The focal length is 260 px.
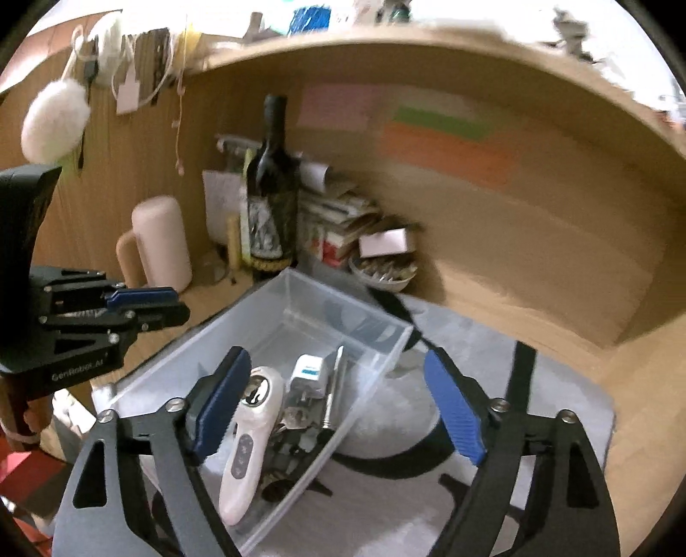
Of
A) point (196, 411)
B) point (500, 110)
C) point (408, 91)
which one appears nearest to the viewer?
point (196, 411)

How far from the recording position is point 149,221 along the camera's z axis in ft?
0.977

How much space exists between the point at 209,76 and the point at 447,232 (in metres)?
0.486

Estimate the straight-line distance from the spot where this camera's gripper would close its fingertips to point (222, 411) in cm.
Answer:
6.6

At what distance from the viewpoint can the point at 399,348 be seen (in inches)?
9.76

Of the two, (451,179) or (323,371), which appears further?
(451,179)

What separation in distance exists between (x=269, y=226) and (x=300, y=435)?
0.839ft

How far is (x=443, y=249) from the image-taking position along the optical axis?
0.412 m

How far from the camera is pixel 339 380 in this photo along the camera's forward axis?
27.2 cm

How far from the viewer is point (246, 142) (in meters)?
0.359

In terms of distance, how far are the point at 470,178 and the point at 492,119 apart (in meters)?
0.100

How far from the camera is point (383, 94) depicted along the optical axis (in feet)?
1.118

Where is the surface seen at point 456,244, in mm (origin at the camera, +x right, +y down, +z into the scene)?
(194, -64, 396)

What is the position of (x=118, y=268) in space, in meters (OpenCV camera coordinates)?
(-0.363, -0.027, 0.331)

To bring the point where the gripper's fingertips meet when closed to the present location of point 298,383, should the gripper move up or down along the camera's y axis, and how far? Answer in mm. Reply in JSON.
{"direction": "down", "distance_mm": 59}

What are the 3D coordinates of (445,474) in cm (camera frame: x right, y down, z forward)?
(10.8, 18.8, 19.6)

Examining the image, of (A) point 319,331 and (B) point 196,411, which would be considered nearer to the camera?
(B) point 196,411

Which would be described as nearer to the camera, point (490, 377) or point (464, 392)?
point (464, 392)

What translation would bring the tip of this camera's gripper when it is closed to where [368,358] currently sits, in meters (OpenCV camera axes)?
(0.037, 0.053, 0.178)

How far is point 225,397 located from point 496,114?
0.424m

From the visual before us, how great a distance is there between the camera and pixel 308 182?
360 millimetres

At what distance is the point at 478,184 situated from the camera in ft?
1.091

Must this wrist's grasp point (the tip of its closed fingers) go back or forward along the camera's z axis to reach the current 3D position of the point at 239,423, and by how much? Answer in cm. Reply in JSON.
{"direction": "forward", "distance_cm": 6.8}

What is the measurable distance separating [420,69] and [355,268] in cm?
29.7

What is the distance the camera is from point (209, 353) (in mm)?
242

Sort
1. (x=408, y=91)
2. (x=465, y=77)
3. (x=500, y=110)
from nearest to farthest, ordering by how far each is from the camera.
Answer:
(x=465, y=77)
(x=500, y=110)
(x=408, y=91)

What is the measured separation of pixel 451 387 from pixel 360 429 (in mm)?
188
